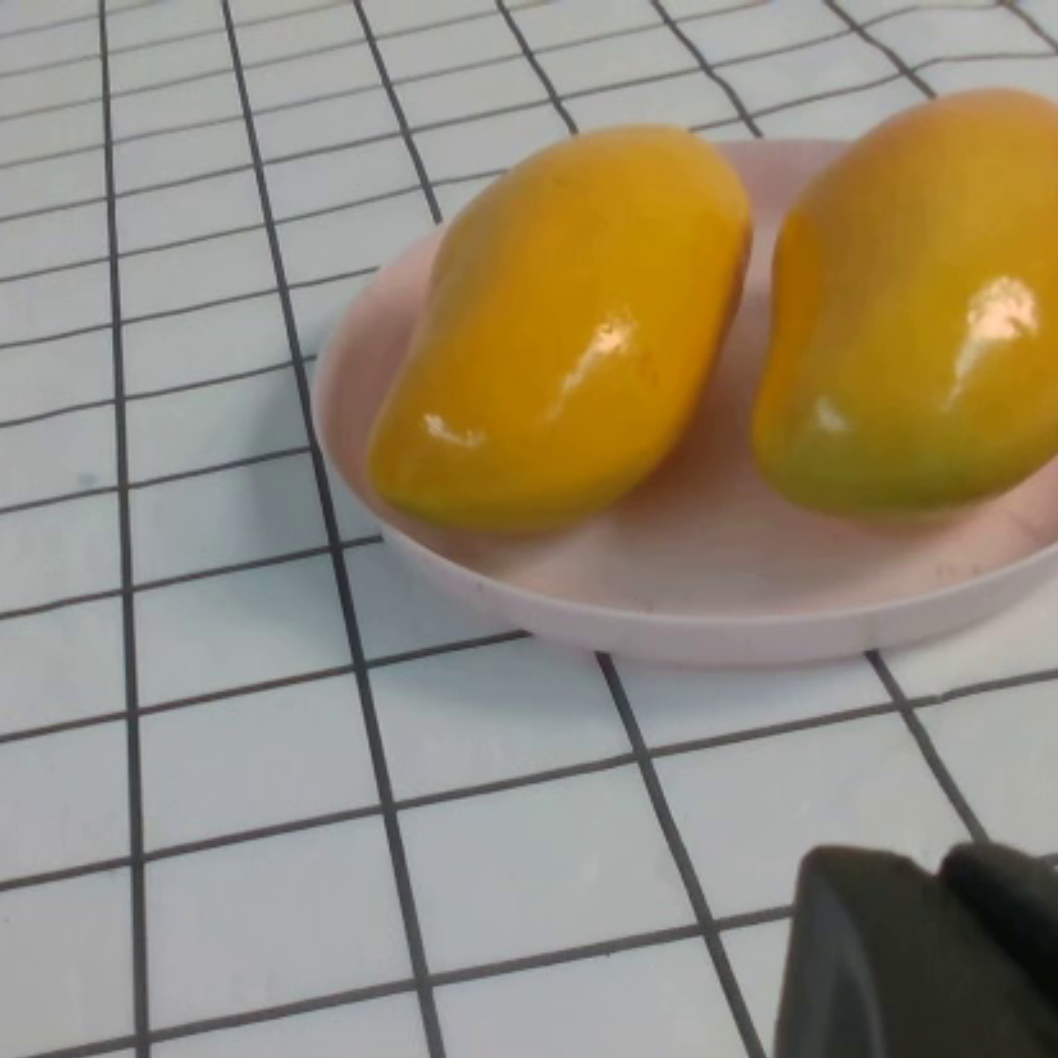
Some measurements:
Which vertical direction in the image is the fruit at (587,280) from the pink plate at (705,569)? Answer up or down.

Up

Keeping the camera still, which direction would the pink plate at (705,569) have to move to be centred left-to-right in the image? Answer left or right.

Left

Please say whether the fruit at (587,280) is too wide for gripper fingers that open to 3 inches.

No

